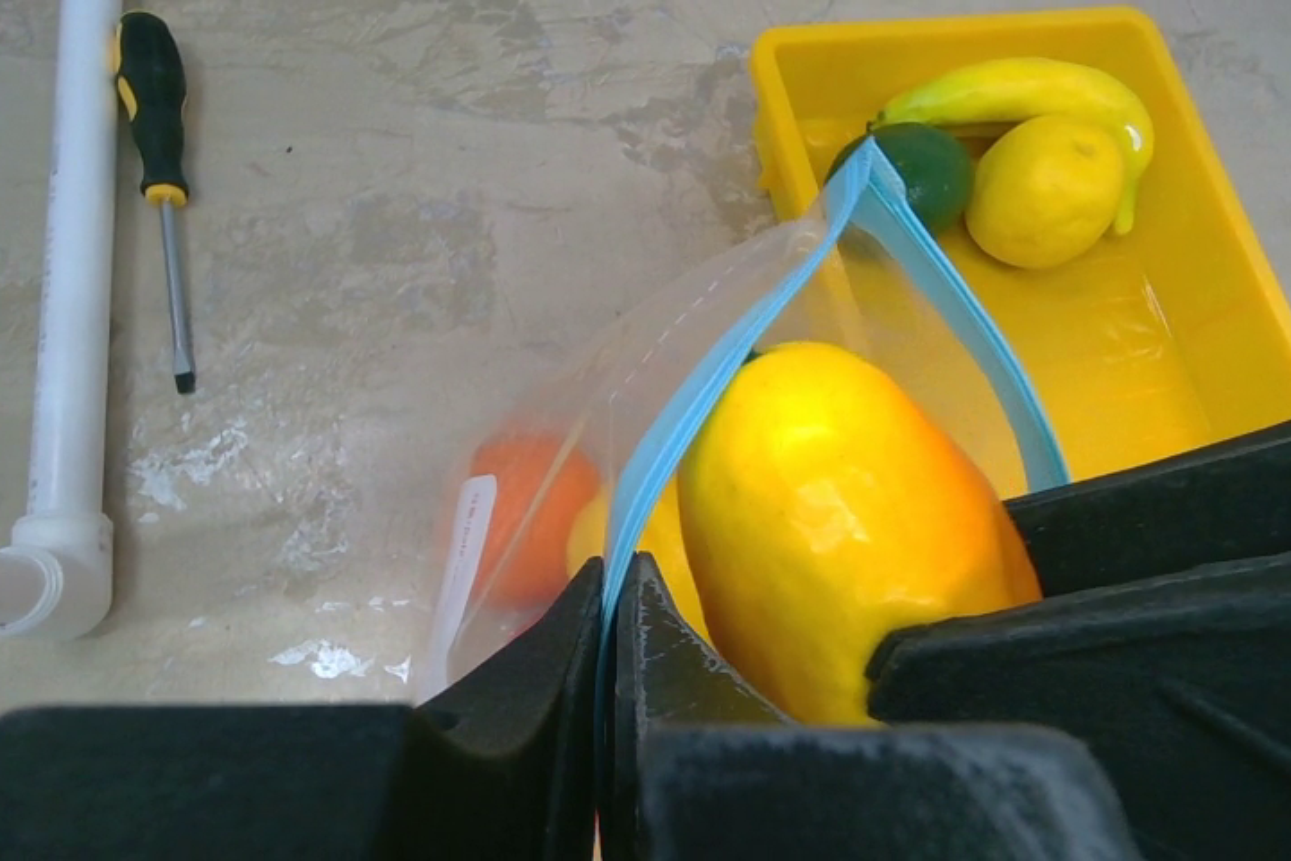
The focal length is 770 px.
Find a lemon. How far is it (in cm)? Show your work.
Location: (1049, 183)
Opposite edges: (1028, 269), (1065, 117)
Apparent span = sqrt((1065 - 1028)**2 + (269 - 117)**2) = 156 px
Physical span ~ 7.8 cm
Distance from the camera = focal length * physical span / apparent span = 770 * 7.8 / 156 = 38.5 cm
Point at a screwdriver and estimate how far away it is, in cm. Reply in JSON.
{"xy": [146, 58], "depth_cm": 37.7}
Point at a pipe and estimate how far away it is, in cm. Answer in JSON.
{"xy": [31, 591], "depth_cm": 27.6}
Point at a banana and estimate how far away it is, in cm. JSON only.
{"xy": [1017, 88], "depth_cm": 40.6}
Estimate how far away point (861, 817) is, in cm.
3.0
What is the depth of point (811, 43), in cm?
39.7
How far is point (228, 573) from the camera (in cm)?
34.0
